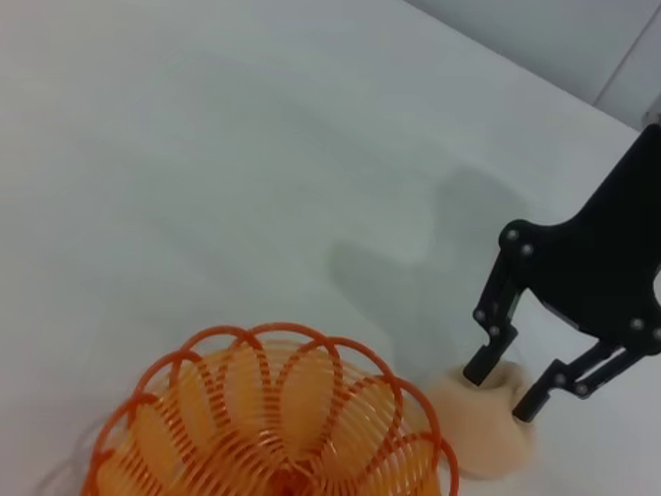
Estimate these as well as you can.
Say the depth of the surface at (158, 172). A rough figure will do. 0.50 meters.
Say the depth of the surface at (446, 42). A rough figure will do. 0.85 meters.
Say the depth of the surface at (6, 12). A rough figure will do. 0.57 meters.
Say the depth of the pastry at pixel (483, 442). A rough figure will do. 0.42 meters.
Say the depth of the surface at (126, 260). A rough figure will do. 0.44 meters.
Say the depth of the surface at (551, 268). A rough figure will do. 0.38 meters.
